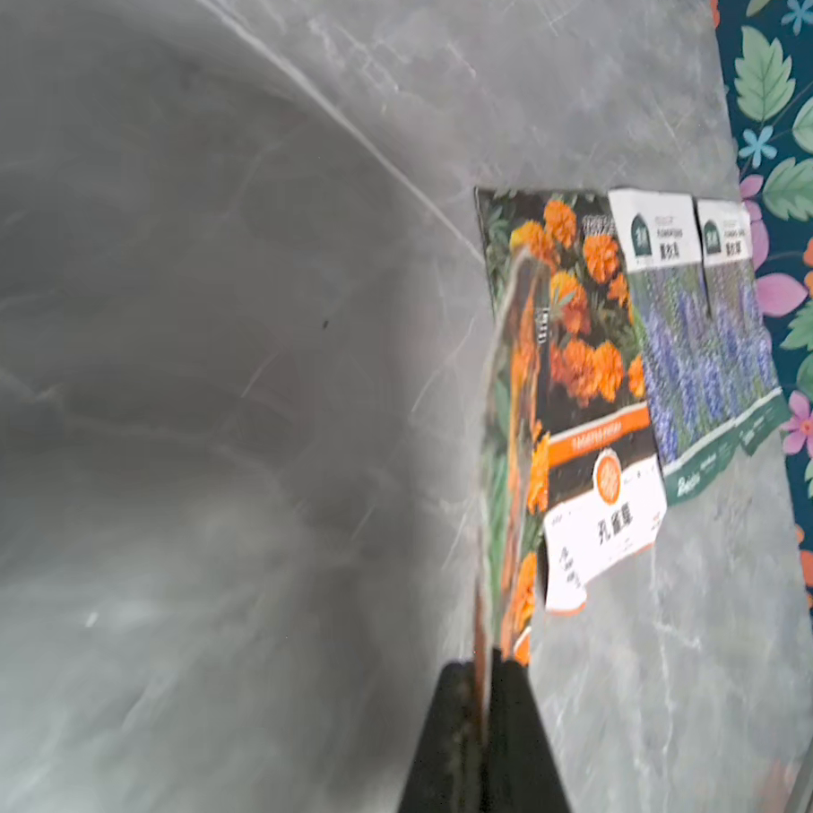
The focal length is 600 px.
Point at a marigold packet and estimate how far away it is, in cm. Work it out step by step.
Location: (597, 494)
Edge pixels: (544, 191), (608, 567)
Size in the image = sqrt((608 - 544)^2 + (567 - 191)^2) = 381 px
True size ≈ 17.3 cm
Depth = focal length * true size / size in the image = 600 * 17.3 / 381 = 27.2 cm
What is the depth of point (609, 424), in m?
0.303
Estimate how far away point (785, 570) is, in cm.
48.5
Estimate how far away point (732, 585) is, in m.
0.407
